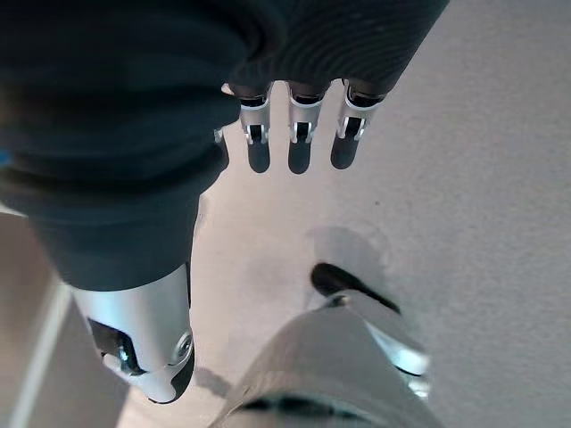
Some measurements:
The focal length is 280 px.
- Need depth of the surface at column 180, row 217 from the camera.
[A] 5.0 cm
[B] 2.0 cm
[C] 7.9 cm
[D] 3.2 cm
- C
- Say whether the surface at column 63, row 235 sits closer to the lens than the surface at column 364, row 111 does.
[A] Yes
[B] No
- A
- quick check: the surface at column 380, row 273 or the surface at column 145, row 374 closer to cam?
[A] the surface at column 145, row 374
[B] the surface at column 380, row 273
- A
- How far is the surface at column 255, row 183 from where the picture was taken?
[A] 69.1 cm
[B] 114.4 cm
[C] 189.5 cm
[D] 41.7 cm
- A
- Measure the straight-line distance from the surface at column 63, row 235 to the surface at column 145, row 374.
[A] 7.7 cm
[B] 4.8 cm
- A
